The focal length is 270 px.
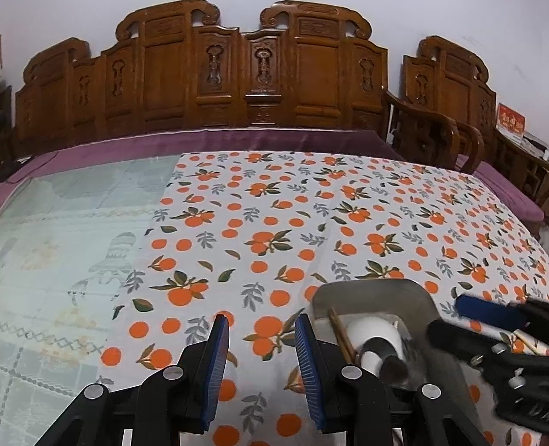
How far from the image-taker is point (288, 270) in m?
0.31

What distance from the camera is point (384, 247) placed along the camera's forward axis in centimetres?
35.3

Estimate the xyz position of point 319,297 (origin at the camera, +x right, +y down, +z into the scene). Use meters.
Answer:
(0.040, 0.065, 0.227)

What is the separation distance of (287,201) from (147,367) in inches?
12.42

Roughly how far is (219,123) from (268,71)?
0.33 meters

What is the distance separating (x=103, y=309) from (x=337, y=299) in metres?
0.25

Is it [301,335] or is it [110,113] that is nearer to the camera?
[301,335]

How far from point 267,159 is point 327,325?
409 millimetres

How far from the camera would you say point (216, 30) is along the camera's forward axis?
0.98 metres

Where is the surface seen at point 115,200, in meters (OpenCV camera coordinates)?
(-0.291, -0.049, 0.430)

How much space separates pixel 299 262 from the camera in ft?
1.05

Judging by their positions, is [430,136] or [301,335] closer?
[301,335]

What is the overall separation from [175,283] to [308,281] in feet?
0.49

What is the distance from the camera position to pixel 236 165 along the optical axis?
53.9 cm

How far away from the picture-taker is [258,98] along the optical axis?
112.2 centimetres

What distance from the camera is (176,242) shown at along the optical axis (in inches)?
13.33

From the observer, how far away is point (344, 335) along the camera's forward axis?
0.23m

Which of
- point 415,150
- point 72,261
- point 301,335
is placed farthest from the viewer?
point 415,150

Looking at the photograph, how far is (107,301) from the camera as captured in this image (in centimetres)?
25.5

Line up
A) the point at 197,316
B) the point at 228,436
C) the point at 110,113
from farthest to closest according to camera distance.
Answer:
the point at 110,113 → the point at 197,316 → the point at 228,436

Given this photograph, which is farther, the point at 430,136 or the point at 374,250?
the point at 430,136

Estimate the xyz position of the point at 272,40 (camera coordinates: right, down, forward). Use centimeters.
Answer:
(0.1, -84.4, 102.6)

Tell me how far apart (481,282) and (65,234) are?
2.182 feet
